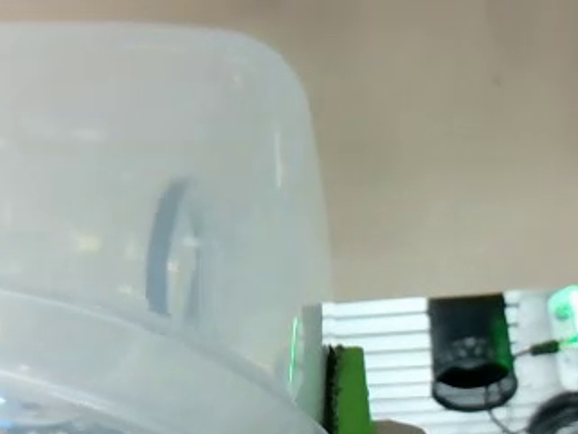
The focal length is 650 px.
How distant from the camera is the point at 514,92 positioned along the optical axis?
0.32 meters

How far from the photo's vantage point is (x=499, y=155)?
344 mm

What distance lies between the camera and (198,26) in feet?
1.01

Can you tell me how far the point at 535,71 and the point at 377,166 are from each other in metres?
0.10

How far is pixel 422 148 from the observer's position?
0.35 meters

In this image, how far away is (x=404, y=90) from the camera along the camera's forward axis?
32.6 centimetres

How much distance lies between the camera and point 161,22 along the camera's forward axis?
30.8 centimetres

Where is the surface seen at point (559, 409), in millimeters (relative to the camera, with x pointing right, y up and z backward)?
(305, -217, -676)

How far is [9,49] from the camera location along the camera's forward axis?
304 mm

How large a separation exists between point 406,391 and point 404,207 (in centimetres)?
41.2

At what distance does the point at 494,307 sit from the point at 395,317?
10.5 cm

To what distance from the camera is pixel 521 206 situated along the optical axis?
1.197ft

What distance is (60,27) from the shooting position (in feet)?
1.02

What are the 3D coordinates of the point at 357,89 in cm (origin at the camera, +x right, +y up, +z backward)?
(3.4, 6.5, -32.7)

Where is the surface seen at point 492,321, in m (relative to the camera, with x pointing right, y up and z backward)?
(0.188, -0.096, -0.580)

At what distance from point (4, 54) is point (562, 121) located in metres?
0.29
